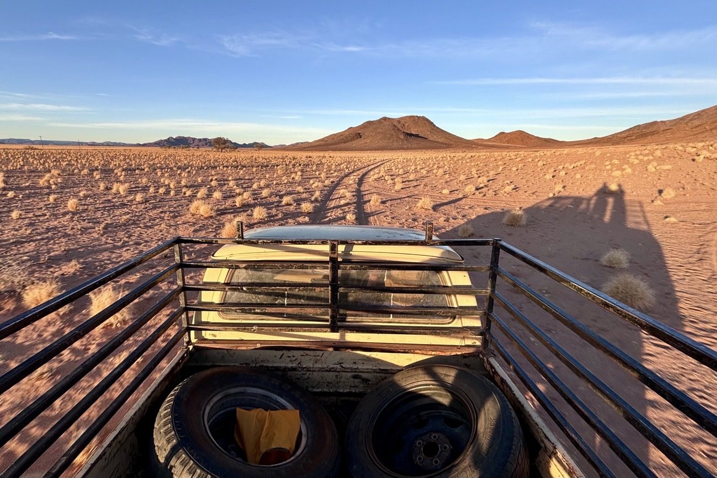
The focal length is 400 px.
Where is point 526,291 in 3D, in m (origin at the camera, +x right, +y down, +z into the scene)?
(1.21, 0.38, 2.87)

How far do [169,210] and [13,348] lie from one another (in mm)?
10558

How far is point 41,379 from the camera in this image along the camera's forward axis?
16.1 feet

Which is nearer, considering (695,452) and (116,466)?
(116,466)

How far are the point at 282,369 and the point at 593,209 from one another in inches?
674

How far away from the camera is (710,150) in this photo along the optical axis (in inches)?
1257

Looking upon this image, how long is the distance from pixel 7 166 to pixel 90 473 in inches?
1643

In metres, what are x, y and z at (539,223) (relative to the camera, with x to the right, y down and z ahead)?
(6.58, -0.58, 14.48)

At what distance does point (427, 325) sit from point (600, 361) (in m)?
3.69

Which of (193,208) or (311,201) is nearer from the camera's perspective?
(193,208)

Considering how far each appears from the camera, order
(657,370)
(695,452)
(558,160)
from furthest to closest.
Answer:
(558,160), (657,370), (695,452)

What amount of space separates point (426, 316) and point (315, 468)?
139 centimetres

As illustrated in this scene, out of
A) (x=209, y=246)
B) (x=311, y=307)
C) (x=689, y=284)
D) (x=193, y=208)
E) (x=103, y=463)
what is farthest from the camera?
(x=193, y=208)

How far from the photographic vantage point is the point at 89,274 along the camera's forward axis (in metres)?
8.26

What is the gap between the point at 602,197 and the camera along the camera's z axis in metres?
19.0

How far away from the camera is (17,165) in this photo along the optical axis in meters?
33.4

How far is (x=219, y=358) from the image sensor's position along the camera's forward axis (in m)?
3.21

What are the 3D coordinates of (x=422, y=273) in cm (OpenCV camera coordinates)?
(53, 29, 333)

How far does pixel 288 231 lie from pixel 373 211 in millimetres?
11854

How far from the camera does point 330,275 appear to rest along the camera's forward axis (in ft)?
10.2

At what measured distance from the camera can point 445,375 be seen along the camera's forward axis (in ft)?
9.08

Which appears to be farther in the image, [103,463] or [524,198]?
[524,198]

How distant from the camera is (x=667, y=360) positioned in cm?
558
